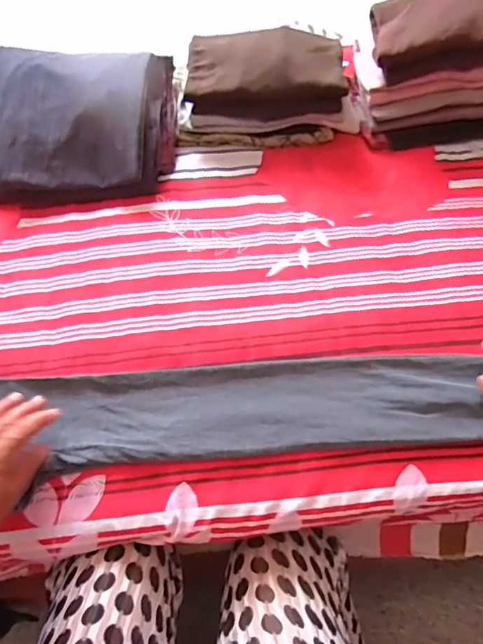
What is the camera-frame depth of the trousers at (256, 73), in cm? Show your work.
Opposite edges: (184, 89), (343, 71)
Physical size across the view ≈ 23.6 cm
Apparent size = √((343 - 184)² + (89 - 71)²) = 160 px
Focal length ≈ 490 px
Depth = focal length × physical size / apparent size = 490 × 23.6 / 160 = 72.3 cm
